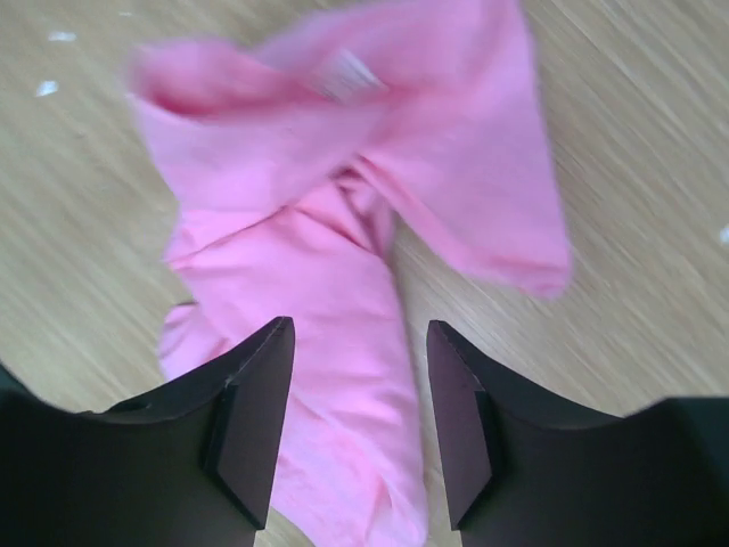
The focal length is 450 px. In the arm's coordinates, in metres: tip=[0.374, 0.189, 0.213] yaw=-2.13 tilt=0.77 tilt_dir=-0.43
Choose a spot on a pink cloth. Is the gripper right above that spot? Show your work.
Pink cloth: pixel (416, 73)
Where the gripper would land: (392, 269)
Error right in the picture ≈ 0.014 m
Error up in the picture ≈ 0.135 m
Picture right, in the arm's axes = (cos(yaw), sin(yaw)) = (cos(-2.13), sin(-2.13)) = (-0.531, -0.848)
Picture up, in the arm's axes = (-sin(yaw), cos(yaw)) = (0.848, -0.531)
Move = error right × picture right + error up × picture up = 0.014 × (-0.531, -0.848) + 0.135 × (0.848, -0.531) = (0.107, -0.084) m
Target = tip + move = (0.374, 0.189) + (0.107, -0.084) = (0.481, 0.105) m
Distance to move = √(0.107² + (-0.084)²) = 0.136 m
Lined up (within 0.02 m)? 0.136 ≥ 0.02, so no
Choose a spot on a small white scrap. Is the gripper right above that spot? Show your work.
Small white scrap: pixel (49, 86)
Where the gripper would land: (392, 269)
Error right in the picture ≈ -0.284 m
Error up in the picture ≈ 0.143 m
Picture right, in the arm's axes = (cos(yaw), sin(yaw)) = (cos(-2.13), sin(-2.13)) = (-0.531, -0.848)
Picture up, in the arm's axes = (-sin(yaw), cos(yaw)) = (0.848, -0.531)
Move = error right × picture right + error up × picture up = -0.284 × (-0.531, -0.848) + 0.143 × (0.848, -0.531) = (0.272, 0.165) m
Target = tip + move = (0.374, 0.189) + (0.272, 0.165) = (0.646, 0.354) m
Distance to move = √(0.272² + 0.165²) = 0.318 m
Lined up (within 0.02 m)? 0.318 ≥ 0.02, so no
